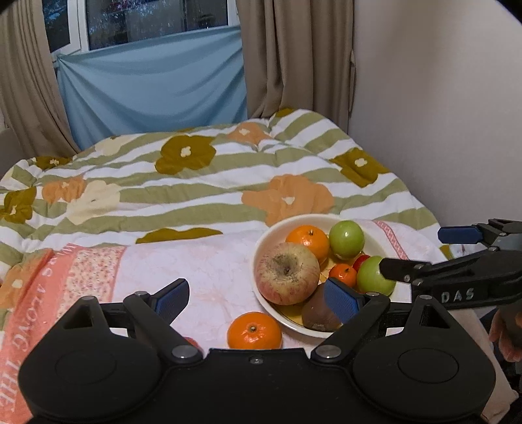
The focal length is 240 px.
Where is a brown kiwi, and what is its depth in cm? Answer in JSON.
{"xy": [318, 317], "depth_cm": 24.6}
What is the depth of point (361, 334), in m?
0.07
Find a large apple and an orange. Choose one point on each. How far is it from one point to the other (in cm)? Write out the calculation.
Large apple: pixel (287, 273), depth ≈ 25.4 cm
Orange: pixel (254, 330), depth ≈ 23.2 cm
Offset across the image ≈ 6.6 cm
Depth offset = 25.4 − 23.2 = 2.2 cm
Distance = √(offset across the image² + depth offset²) = √(6.6² + 2.2²) = 7.0 cm
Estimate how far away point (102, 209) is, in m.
0.73
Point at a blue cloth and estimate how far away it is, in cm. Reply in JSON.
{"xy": [176, 81], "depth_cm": 118.6}
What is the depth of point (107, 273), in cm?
33.4
